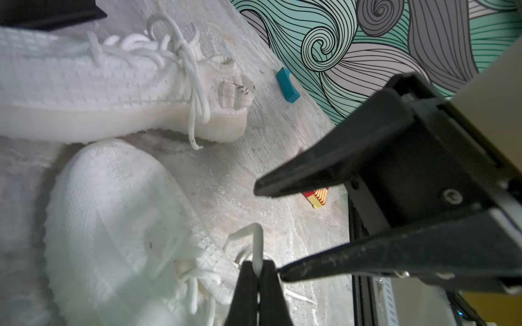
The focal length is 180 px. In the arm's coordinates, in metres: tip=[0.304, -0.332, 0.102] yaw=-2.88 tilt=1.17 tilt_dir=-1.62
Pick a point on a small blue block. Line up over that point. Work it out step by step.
Small blue block: at (291, 93)
Going straight down, the gripper lands at: (219, 277)
Offset right in the picture ≈ 0.152 m
Offset up in the picture ≈ 0.360 m
Picture right, in the arm's axes = (cos(yaw), sin(yaw)) = (cos(-2.88), sin(-2.88)) = (-0.966, -0.259)
Picture up, in the arm's axes = (-sin(yaw), cos(yaw)) = (0.259, -0.966)
Move = offset right * picture right + offset up * picture up = 0.152 * (-0.966, -0.259) + 0.360 * (0.259, -0.966) = (-0.054, -0.387) m
New position = tip + move = (0.304, -0.332) + (-0.054, -0.387) = (0.250, -0.719) m
Length of the move = sqrt((-0.054)^2 + (-0.387)^2) = 0.391 m
Lined up already (within 0.02 m)? 0.391 >= 0.02, so no
